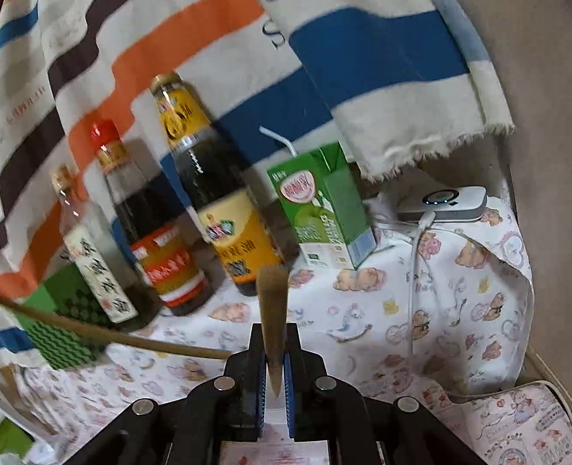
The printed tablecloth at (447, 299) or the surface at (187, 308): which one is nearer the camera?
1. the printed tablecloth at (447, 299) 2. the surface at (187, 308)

1.

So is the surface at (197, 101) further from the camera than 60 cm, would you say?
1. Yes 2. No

2.

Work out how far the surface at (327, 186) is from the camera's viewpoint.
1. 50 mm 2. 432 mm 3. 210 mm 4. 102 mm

3.

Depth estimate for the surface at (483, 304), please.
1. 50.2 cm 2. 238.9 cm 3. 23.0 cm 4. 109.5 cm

3.

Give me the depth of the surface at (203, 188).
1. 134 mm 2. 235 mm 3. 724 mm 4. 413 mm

2.

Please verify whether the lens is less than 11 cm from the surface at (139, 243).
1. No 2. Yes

1.

